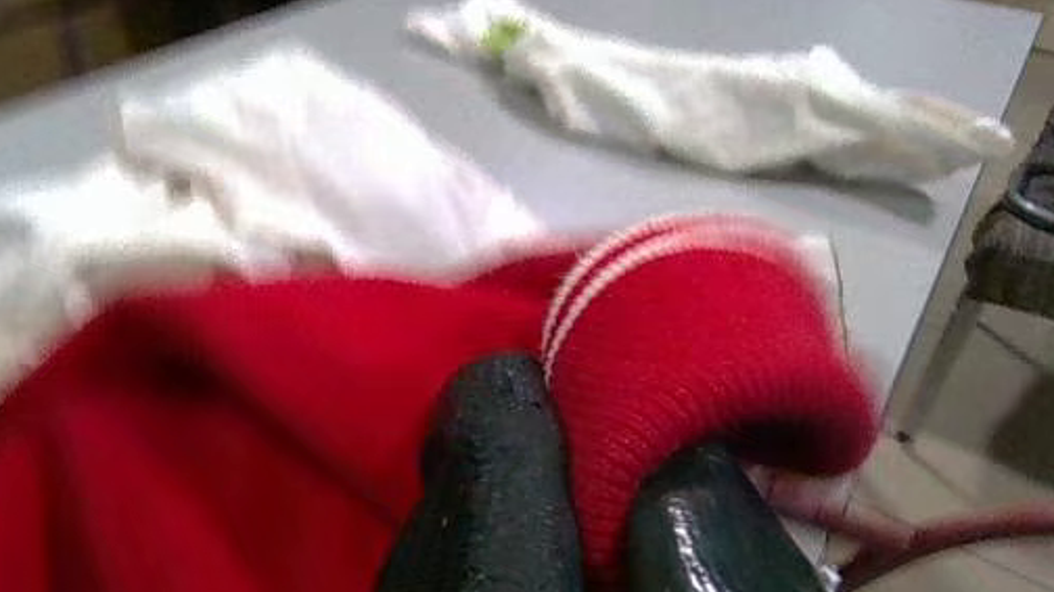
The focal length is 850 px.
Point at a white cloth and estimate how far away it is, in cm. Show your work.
Position in the image: (722, 111)
Endpoints: (447, 52), (1009, 151)
Apparent span = √((1009 − 447)² + (151 − 52)²) = 571 px
Actual span ≈ 47.7 cm
Depth = focal length × actual span / apparent span = 850 × 47.7 / 571 = 71.0 cm
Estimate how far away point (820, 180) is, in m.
0.654
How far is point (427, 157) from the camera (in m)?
0.399
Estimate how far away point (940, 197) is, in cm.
63.9
